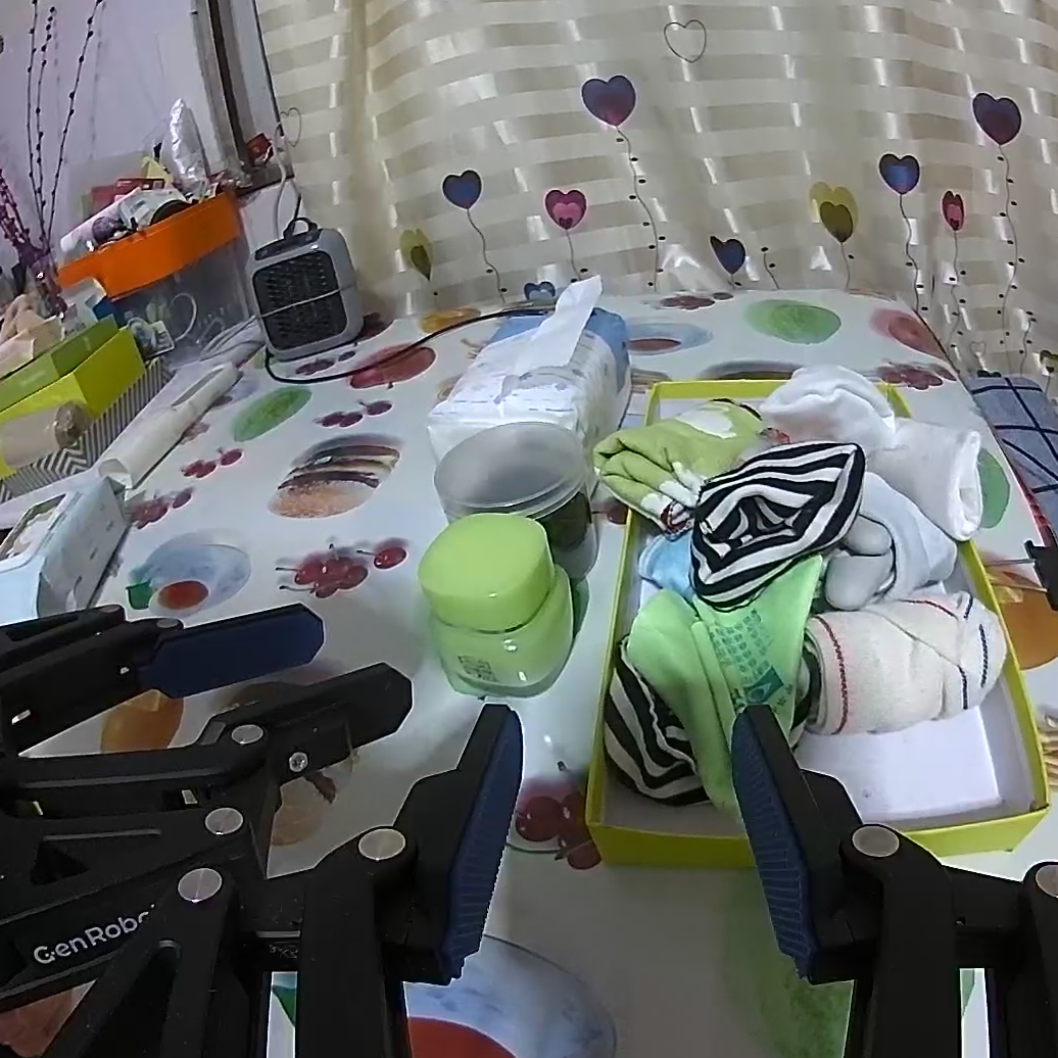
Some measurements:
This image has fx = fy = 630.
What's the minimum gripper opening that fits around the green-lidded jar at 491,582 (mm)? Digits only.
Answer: 56
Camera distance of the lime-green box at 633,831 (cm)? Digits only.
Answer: 18
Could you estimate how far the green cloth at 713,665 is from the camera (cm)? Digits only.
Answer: 21
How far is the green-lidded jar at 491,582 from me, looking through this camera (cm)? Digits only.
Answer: 22
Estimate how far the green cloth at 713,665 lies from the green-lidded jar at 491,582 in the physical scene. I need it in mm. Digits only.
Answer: 83
